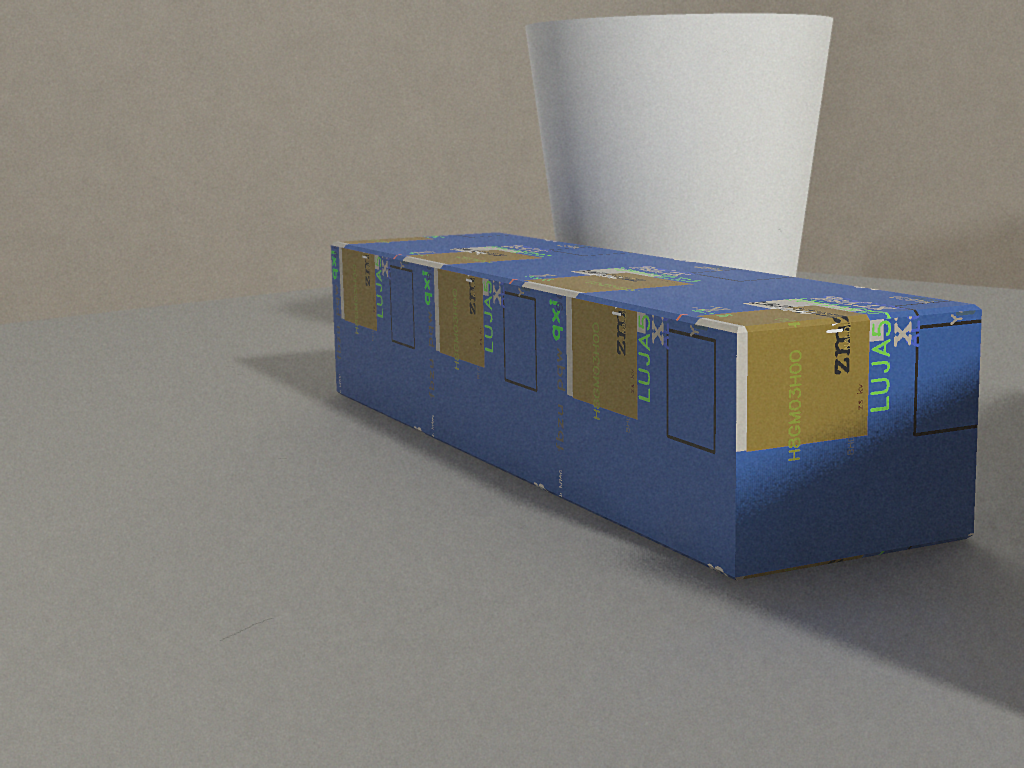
true distance the box at [675, 391] to the cup at [681, 132]:
0.131 m
the box at [675, 391] depth (from camera):
0.234 m
the cup at [681, 132] z distance from camera:
0.351 m
direct distance the point at [589, 528]–the point at [828, 136]:
2.999 m
depth of the point at [589, 528]:
0.255 m
nearer the camera, the point at [303, 495] or the point at [828, 136]:
the point at [303, 495]
the point at [74, 300] ↔ the point at [802, 134] distance:
2.636 m
the point at [426, 448] or the point at [74, 300] in front:
the point at [426, 448]
